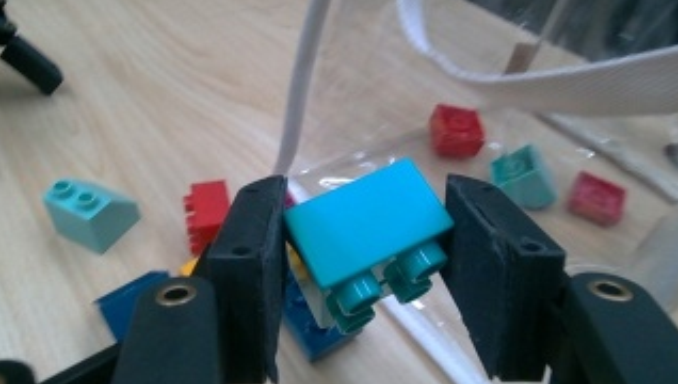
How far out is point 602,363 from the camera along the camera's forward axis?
0.187ft

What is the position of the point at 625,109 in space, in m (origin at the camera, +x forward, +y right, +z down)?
(0.140, 0.086, -0.025)

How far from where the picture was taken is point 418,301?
0.246 meters

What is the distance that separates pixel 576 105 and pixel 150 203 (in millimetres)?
230

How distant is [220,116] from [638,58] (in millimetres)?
278

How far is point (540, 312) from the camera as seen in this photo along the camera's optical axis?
0.243 feet

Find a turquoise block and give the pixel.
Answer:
(367,218)

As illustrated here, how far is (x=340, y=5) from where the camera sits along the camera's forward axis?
0.780 ft

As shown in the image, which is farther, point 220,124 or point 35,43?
point 35,43

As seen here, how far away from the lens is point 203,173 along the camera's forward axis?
29.9 cm

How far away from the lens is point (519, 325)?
7.4 cm

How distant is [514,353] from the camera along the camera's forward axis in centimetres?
7.6

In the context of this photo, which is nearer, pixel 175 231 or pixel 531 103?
pixel 531 103

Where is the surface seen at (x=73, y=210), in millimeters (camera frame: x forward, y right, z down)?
(228, -133, 9)

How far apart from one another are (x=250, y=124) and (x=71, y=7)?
25.0cm

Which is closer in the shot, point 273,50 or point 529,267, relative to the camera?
point 529,267

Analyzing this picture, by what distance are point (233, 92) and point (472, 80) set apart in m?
0.256

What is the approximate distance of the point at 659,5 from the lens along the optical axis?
291 mm
